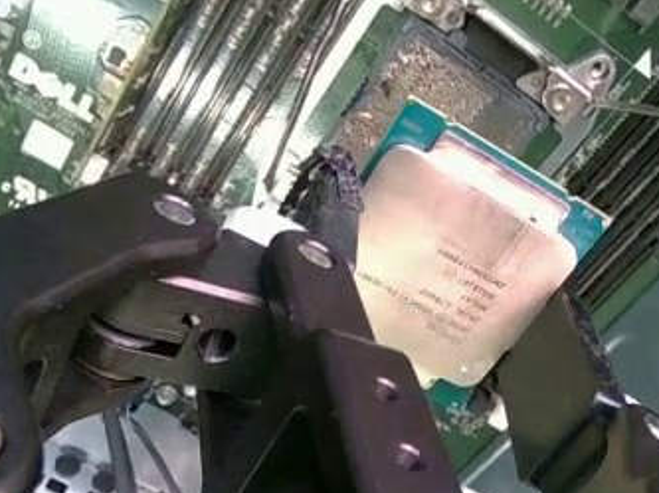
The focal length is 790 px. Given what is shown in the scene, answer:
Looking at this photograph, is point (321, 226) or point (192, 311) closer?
point (192, 311)

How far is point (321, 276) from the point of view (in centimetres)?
11.2

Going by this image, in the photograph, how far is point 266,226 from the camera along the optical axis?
127mm

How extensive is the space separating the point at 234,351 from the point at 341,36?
0.462ft

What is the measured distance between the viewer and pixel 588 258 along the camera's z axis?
0.25 metres

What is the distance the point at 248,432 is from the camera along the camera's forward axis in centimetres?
10.3

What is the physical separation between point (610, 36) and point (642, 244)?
0.07 m

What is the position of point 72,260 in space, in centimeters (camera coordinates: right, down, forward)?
(-2.9, 0.2, 9.2)

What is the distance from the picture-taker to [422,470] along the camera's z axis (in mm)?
78

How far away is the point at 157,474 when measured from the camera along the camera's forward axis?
33.4cm

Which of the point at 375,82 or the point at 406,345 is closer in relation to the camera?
the point at 406,345

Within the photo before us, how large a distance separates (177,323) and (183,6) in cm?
14.6

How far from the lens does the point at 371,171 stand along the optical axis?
15.1cm

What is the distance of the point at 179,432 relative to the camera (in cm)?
32.2

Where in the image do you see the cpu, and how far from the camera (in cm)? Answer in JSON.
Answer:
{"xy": [458, 260], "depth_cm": 15.0}

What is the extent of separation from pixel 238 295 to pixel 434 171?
0.170 feet

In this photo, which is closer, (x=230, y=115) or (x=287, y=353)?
(x=287, y=353)

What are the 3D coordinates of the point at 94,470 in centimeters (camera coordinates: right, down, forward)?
(-10.1, 9.6, 33.7)
